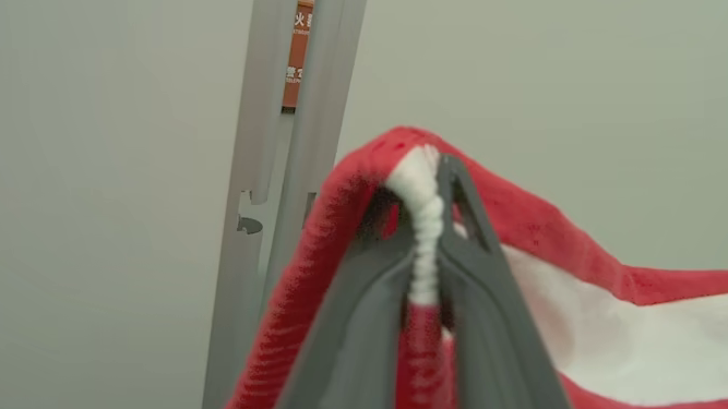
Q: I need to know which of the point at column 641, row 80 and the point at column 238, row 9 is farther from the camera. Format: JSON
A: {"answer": "point at column 641, row 80"}
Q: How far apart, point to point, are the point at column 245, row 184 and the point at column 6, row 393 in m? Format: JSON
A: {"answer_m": 0.229}
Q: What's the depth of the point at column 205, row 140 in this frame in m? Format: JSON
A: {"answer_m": 0.393}
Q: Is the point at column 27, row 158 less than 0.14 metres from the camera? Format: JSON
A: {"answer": false}
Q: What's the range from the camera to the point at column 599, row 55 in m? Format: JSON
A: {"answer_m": 0.508}
